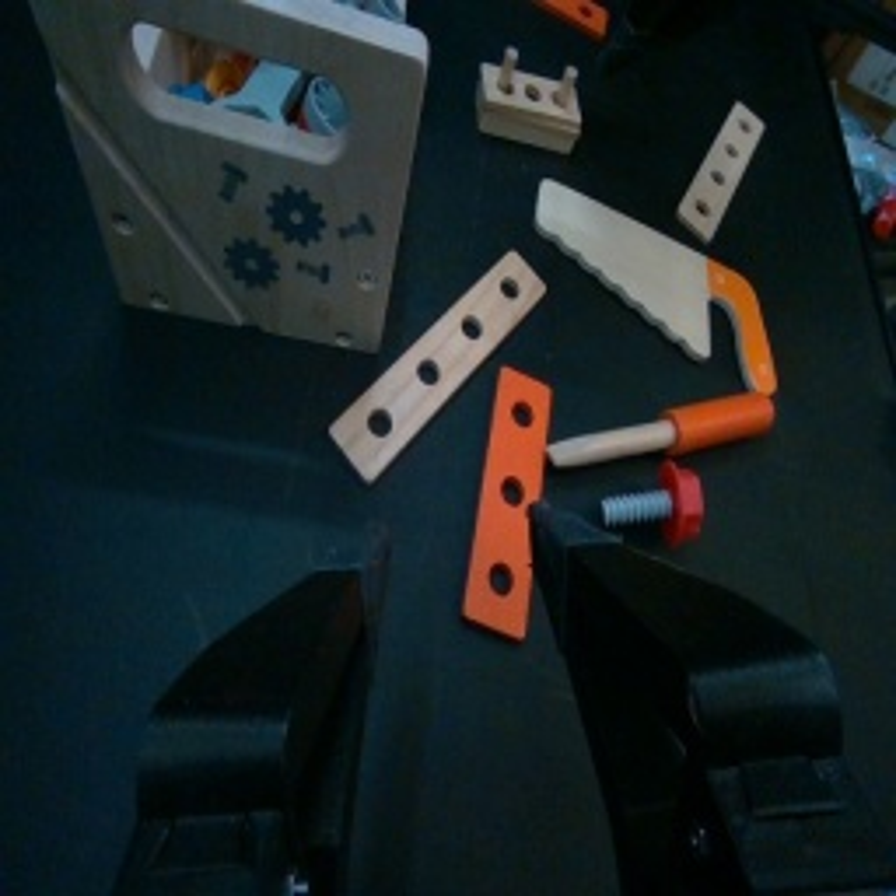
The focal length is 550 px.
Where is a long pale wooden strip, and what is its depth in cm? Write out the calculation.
Location: (439, 365)
Edge pixels: (347, 457), (535, 269)
Size in the image = √((535 - 347)² + (457 - 269)²) = 266 px
True size ≈ 13.5 cm
Depth = focal length · true size / size in the image = 550 · 13.5 / 266 = 27.9 cm
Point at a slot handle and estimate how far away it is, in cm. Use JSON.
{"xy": [243, 96], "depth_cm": 23.5}
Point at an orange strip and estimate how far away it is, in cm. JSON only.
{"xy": [512, 498], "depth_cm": 25.4}
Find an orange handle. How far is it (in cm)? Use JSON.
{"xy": [750, 327], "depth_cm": 32.8}
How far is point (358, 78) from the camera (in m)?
0.173
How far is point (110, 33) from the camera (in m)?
0.164
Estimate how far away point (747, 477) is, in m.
0.296
